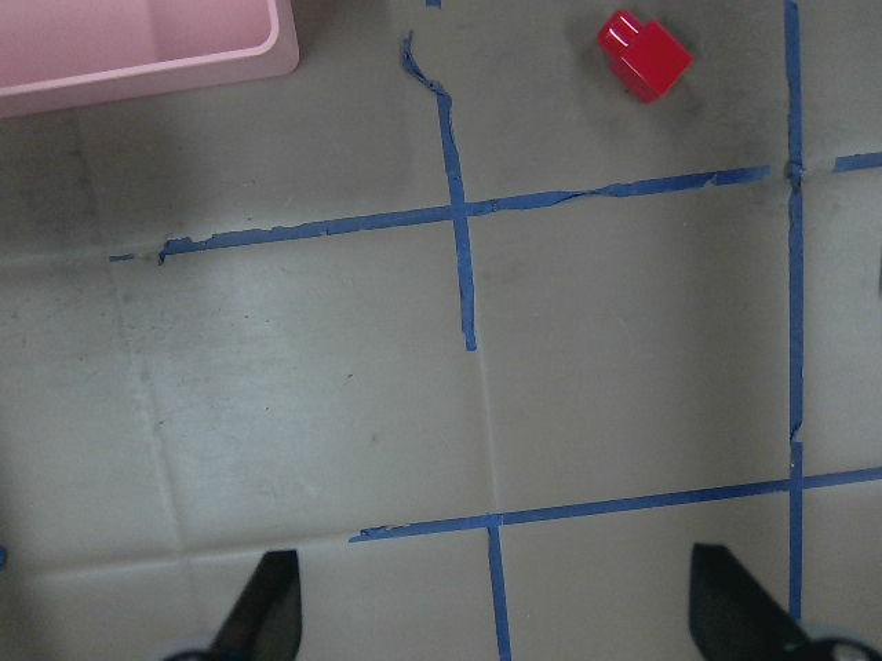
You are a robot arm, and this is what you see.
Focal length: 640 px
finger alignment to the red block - Right by 118 mm / up by 200 mm
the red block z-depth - 405 mm
